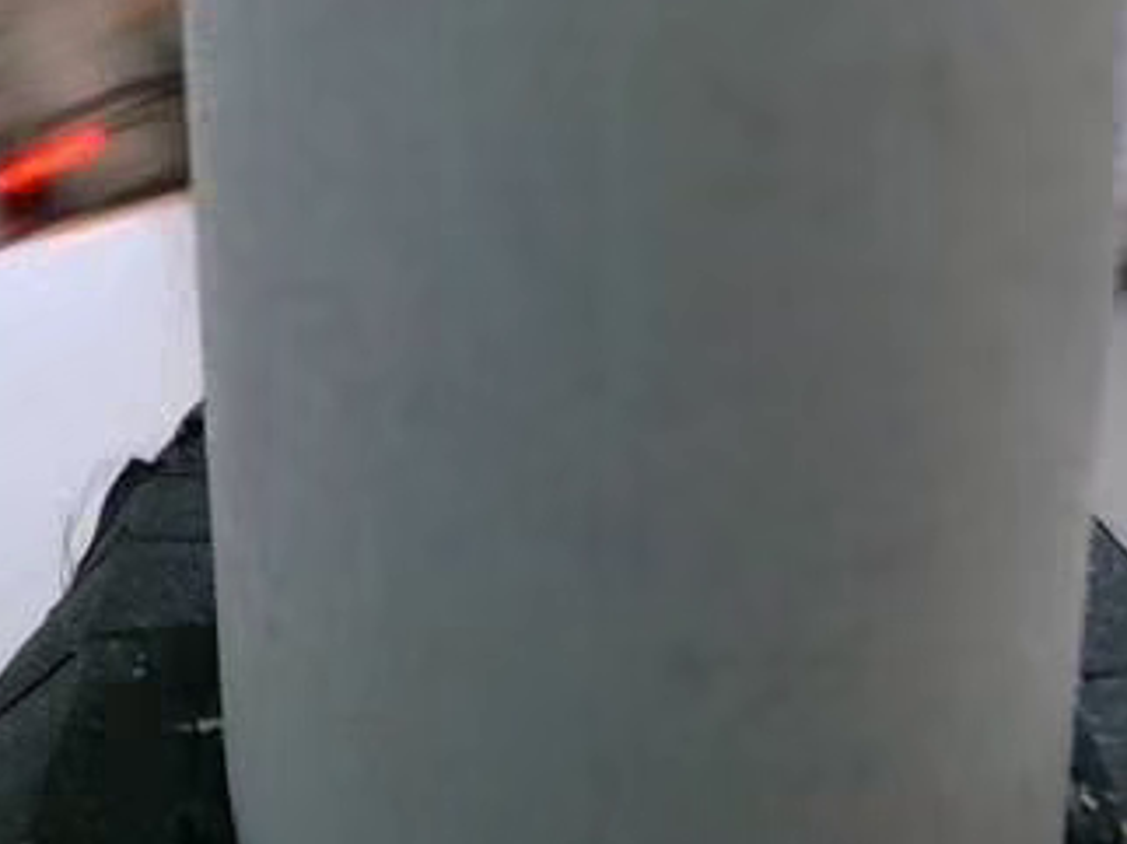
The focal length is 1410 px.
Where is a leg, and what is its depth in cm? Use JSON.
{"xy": [670, 257], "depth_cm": 5.3}
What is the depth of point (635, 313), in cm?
5.4
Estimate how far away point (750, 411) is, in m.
0.054
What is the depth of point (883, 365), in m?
0.055
